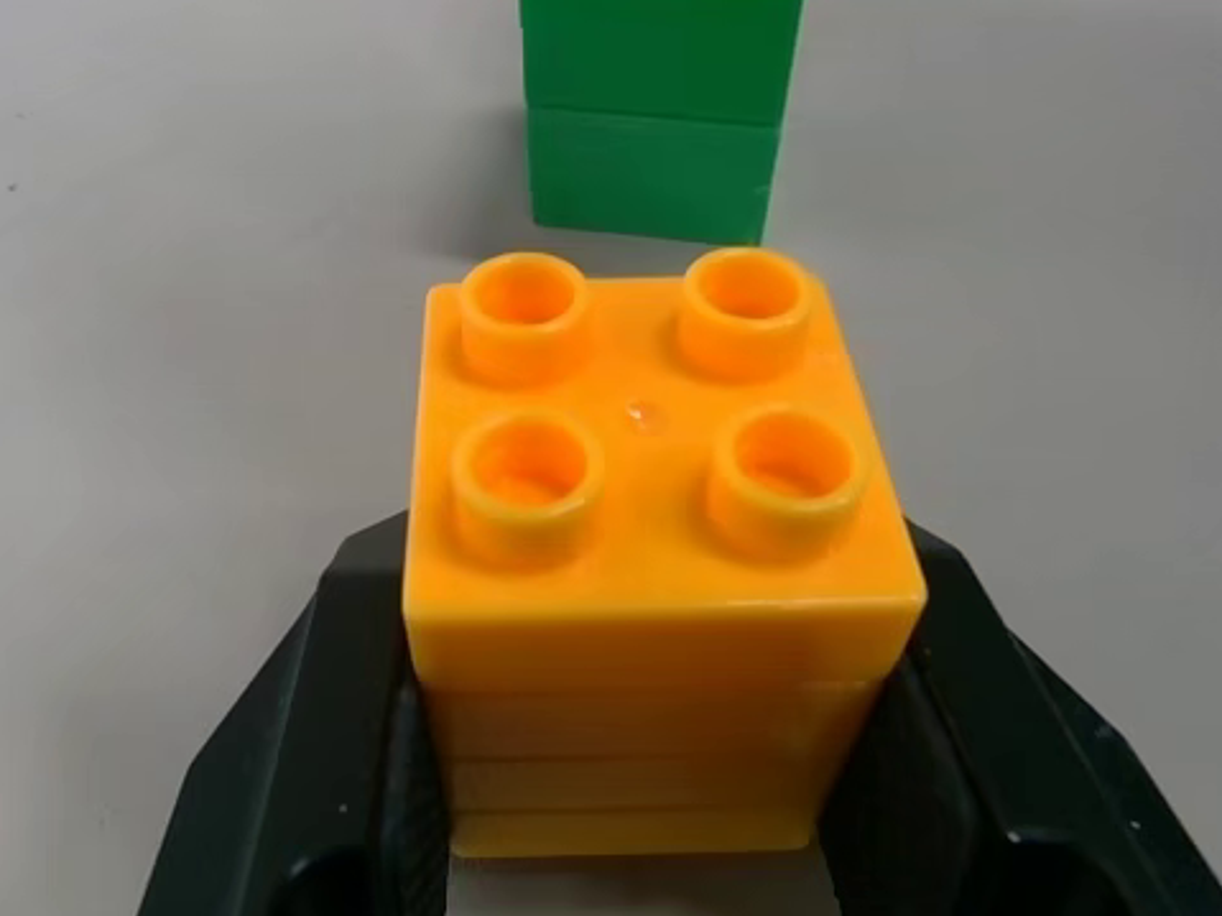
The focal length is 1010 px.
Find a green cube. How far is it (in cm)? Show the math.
Location: (669, 59)
Endpoints: (521, 28), (792, 58)
Size in the image = √((792 - 521)² + (58 - 28)²) = 273 px
Real size ≈ 2.5 cm
Depth = focal length · real size / size in the image = 1010 · 2.5 / 273 = 9.2 cm
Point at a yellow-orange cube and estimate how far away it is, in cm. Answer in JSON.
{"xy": [651, 529], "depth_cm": 6.5}
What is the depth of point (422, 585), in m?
0.063
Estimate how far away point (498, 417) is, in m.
0.067
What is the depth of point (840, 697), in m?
0.068
